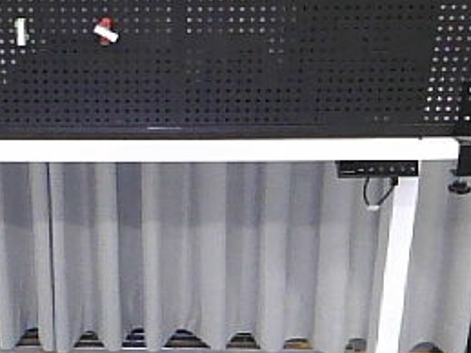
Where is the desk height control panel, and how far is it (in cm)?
(360, 166), 139.8 cm
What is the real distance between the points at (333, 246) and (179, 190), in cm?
40.6
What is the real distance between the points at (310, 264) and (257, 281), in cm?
14.1
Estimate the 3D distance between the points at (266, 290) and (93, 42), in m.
1.07
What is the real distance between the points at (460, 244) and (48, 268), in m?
1.03
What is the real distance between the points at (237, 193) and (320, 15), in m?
0.91
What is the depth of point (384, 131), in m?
1.42
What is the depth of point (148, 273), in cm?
227.5
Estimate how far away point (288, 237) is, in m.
2.21
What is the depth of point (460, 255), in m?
2.25
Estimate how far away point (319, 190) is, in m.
2.20
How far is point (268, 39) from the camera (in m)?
1.34
